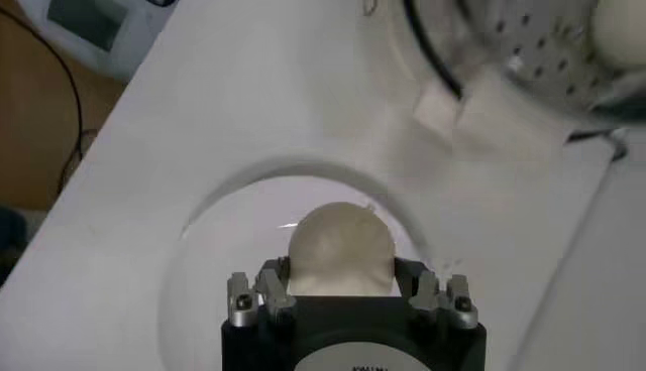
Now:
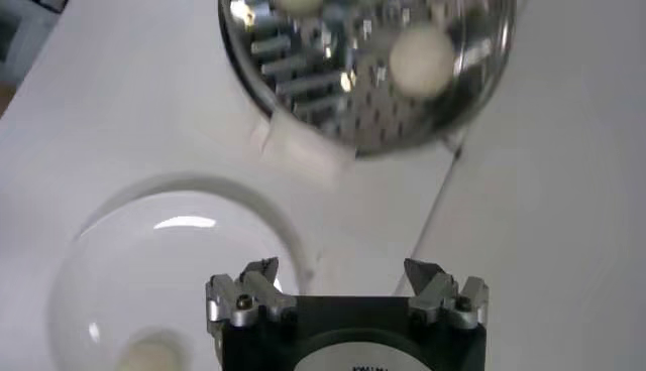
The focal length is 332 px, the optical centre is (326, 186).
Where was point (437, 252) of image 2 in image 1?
[588, 271]
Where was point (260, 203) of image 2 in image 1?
[388, 196]
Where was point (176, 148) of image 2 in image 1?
[301, 128]
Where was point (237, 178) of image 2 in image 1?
[364, 166]
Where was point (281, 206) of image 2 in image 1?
[410, 201]
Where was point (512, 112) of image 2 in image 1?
out of view
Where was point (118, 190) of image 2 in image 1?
[237, 171]
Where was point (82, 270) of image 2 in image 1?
[196, 258]
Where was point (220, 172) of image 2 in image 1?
[346, 158]
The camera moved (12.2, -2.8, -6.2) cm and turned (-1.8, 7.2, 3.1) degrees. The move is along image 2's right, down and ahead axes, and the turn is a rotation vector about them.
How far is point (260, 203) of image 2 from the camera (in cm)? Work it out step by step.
Match in image 1: (388, 196)
Lens distortion: small
Without the rotation = (388, 196) rotated by (1.8, -7.2, -3.1) degrees = (346, 183)
Shift in x = 346 - 260 = 86 px
Pixels from centre = 346 - 326 = 20 px
Depth = (focal length * move right - pixels from centre * move ahead) / shift = (332 * 12.2 - 20 * (-6.2)) / 86 = (4050.4 - (-124)) / 86 = 4174.4 / 86 = 48.5 cm
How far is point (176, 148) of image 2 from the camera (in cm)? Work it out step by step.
Match in image 1: (301, 128)
Lens distortion: small
Without the rotation = (301, 128) rotated by (1.8, -7.2, -3.1) degrees = (255, 119)
Shift in x = 255 - 176 = 79 px
Pixels from centre = 255 - 326 = -71 px
Depth = (focal length * move right - pixels from centre * move ahead) / shift = (332 * 12.2 - (-71) * (-6.2)) / 79 = (4050.4 - 440.2) / 79 = 3610.2 / 79 = 45.7 cm
